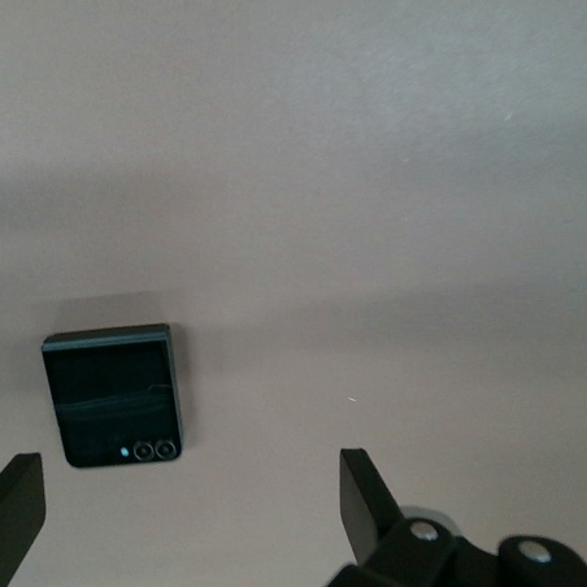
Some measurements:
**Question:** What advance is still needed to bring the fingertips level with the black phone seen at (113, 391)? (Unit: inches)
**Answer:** 4.7 inches.

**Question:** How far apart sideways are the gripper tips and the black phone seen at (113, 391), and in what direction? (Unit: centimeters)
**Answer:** 5.1 centimeters to the left.

